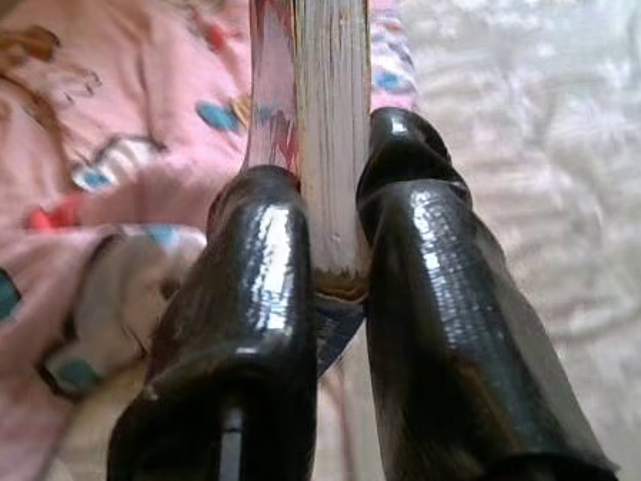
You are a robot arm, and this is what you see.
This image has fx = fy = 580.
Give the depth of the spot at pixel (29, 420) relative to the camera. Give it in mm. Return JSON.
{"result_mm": 367}
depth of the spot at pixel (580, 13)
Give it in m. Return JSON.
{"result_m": 0.755}
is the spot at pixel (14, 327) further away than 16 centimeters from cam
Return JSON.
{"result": true}
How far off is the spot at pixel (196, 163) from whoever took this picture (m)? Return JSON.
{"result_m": 0.470}
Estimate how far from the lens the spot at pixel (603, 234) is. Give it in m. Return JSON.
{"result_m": 0.468}
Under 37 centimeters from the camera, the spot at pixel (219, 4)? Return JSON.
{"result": false}
